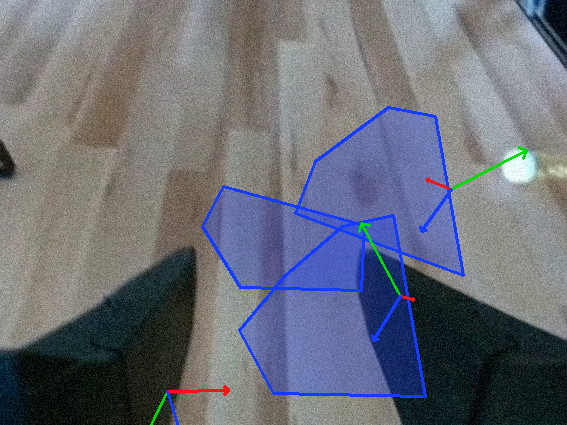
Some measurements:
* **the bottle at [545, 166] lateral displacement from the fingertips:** 0.24 m right
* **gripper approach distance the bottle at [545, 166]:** 0.24 m
